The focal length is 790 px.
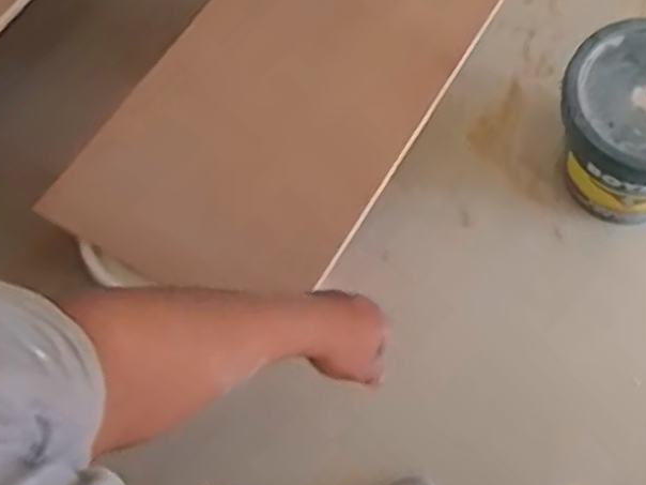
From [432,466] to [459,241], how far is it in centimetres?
40.4

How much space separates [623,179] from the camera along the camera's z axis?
1.23 m

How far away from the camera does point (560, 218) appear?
1466 mm

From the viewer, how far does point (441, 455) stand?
145.0 centimetres

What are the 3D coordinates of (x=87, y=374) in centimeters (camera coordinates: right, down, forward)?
(-10.3, 5.8, 40.9)

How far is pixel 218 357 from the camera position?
576 mm

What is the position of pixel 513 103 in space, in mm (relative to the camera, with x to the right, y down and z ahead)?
(413, -300, 1644)

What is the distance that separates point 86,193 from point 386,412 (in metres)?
0.64

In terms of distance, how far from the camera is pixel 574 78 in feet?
4.13

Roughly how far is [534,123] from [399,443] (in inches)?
27.70

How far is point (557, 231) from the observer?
146.9 centimetres

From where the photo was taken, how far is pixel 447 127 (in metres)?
1.50

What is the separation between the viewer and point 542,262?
1469mm

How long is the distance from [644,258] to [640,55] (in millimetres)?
398

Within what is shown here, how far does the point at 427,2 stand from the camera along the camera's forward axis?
1.24 metres

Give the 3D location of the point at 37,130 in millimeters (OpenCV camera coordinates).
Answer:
(-605, -259, 1915)

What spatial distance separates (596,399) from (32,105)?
1.34 m
